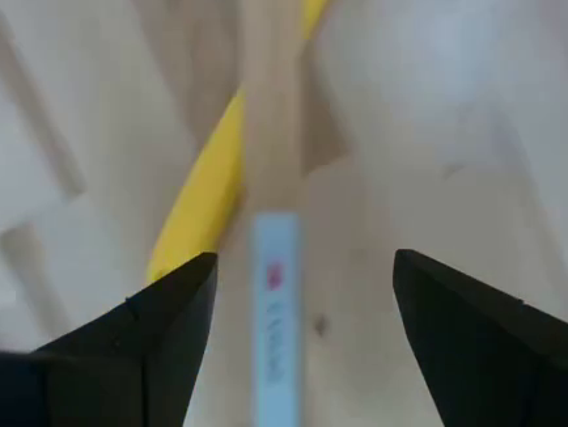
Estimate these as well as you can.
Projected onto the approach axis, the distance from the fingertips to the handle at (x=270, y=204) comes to 24 millimetres.
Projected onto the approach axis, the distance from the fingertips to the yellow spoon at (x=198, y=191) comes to 31 millimetres.
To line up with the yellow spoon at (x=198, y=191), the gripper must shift left.
